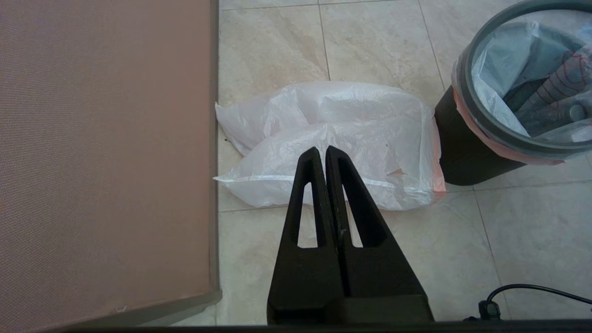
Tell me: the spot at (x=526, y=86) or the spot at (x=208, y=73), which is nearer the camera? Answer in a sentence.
The closer one is the spot at (x=526, y=86).
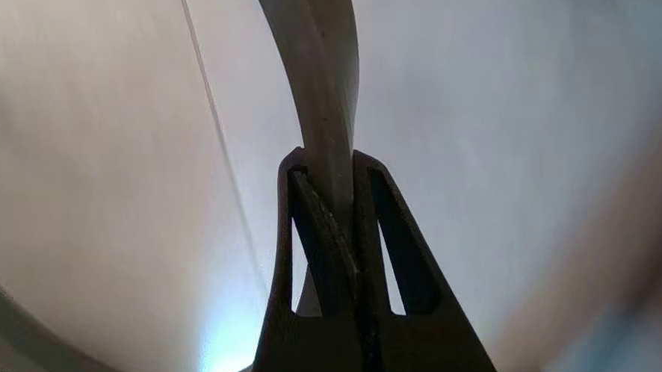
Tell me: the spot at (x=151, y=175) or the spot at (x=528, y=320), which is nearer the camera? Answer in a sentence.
The closer one is the spot at (x=151, y=175).
